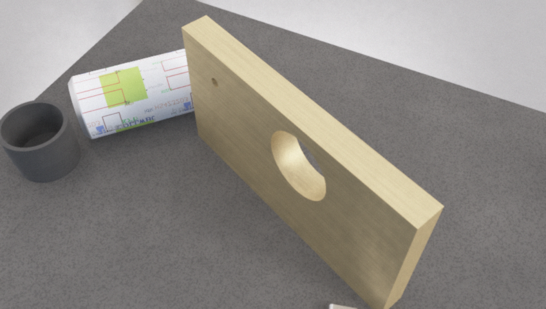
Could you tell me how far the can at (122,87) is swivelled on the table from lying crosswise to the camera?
Around 22 deg
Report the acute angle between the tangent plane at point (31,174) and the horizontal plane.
Around 87 deg
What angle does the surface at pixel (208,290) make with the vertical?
Around 90 deg
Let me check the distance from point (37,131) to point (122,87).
Around 8.6cm
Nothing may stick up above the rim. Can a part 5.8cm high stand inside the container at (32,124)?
Nope
